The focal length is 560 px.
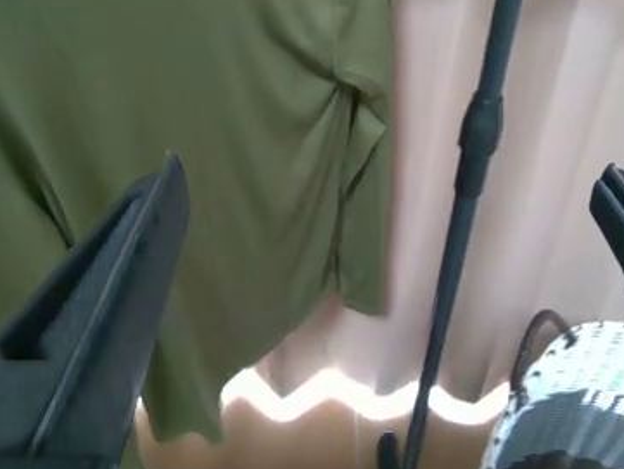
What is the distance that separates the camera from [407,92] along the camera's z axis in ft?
2.32

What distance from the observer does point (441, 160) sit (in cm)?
77.6

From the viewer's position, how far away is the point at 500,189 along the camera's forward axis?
2.674ft

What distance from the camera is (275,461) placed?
983 millimetres

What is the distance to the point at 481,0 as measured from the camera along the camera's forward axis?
0.63 metres

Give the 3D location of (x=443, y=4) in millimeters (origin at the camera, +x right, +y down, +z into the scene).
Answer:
(153, -268, 631)

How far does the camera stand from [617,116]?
74.1 centimetres

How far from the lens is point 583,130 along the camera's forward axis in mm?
754

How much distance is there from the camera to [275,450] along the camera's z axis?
994 millimetres

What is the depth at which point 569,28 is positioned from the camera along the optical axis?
25.89 inches
